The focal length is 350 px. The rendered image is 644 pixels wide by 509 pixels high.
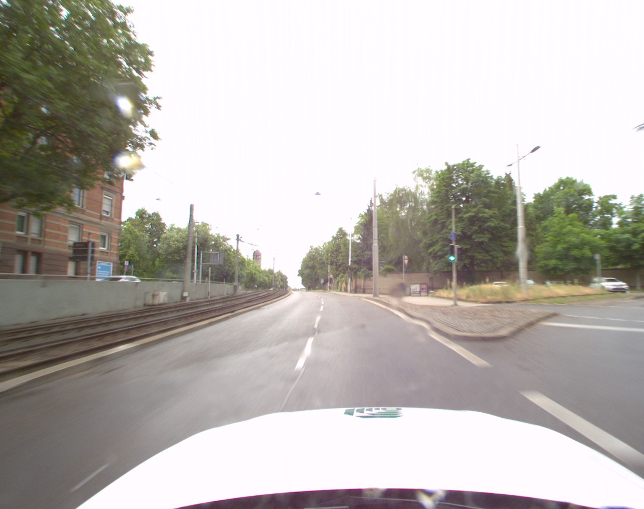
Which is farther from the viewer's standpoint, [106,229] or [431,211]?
[431,211]

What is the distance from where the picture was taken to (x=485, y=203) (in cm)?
3592

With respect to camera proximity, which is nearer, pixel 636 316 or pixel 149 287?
pixel 636 316

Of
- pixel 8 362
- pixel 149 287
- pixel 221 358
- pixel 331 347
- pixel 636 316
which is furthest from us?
pixel 149 287

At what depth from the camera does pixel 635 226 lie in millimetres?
31448

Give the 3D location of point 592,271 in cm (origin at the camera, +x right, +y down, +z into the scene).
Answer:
(3071, 180, 3616)

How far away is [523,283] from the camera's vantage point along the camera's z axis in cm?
2130

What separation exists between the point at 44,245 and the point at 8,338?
25.7 m

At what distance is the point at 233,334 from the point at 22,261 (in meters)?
29.3

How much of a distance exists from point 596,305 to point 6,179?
2946cm

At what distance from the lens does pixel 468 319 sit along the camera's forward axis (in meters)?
9.78

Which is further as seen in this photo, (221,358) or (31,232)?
(31,232)

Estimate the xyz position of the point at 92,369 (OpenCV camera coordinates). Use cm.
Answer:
(-391, 200, 668)

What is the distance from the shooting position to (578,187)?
5403 centimetres

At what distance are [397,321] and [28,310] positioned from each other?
47.3ft

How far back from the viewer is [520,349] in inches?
253

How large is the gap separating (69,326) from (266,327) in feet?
27.8

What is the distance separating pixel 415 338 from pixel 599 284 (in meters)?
22.5

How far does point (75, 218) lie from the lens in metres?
35.3

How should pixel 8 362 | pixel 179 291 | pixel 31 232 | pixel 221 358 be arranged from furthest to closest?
1. pixel 31 232
2. pixel 179 291
3. pixel 8 362
4. pixel 221 358

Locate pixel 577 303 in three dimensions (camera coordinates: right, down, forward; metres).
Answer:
(11.13, 2.10, 13.93)

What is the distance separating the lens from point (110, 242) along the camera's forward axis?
38898 mm

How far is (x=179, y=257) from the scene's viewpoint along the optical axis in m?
68.0
